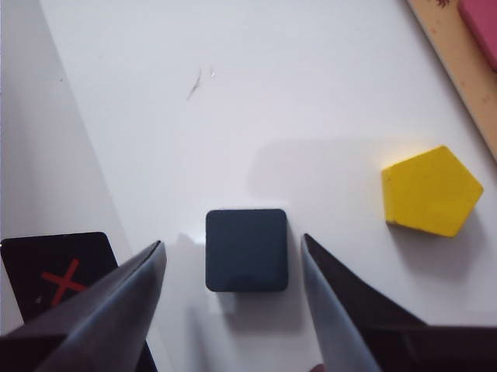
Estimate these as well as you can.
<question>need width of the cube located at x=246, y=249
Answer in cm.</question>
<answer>Looks like 3.2 centimetres.</answer>
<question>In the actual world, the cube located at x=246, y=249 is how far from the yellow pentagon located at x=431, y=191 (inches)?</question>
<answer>I get 2.9 inches.</answer>
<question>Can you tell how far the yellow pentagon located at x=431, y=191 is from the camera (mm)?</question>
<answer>It's about 135 millimetres away.</answer>
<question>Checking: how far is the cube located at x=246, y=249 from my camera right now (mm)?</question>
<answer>Somewhere near 138 millimetres.</answer>
